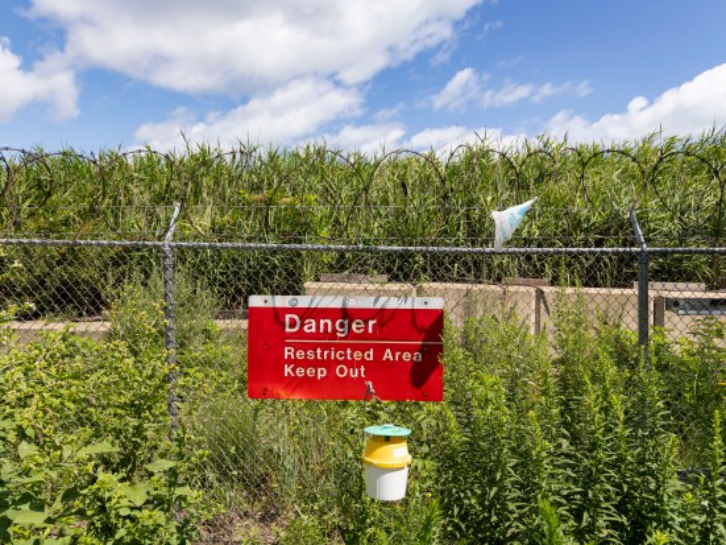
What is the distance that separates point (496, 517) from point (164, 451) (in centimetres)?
161

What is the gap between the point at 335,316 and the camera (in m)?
3.55

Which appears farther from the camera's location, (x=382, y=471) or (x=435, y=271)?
(x=435, y=271)

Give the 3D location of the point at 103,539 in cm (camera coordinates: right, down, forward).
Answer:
(-107, 109, 248)

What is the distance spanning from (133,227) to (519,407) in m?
5.82

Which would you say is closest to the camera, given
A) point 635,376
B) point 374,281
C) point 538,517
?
point 538,517

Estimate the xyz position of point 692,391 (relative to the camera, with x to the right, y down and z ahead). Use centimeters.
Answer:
(203, 73, 379)

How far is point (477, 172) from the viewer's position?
27.5 ft

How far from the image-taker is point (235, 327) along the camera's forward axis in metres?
5.72

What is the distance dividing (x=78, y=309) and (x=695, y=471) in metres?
6.43

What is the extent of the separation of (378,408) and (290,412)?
0.97 m

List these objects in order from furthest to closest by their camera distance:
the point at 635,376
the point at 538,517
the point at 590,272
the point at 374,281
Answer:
the point at 590,272, the point at 374,281, the point at 635,376, the point at 538,517

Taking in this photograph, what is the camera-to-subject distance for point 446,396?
144 inches

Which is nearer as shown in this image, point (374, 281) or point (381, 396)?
point (381, 396)

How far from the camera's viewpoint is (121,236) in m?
6.94

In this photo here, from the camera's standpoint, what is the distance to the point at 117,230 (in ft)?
23.8

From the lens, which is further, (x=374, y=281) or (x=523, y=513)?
(x=374, y=281)

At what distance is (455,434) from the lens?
2.99 m

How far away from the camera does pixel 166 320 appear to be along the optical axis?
11.8ft

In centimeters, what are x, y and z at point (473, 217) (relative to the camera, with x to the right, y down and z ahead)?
(138, -69, 763)

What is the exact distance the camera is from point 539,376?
11.9ft

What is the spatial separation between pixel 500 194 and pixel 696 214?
2.36 meters

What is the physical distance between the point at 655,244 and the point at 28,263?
735 cm
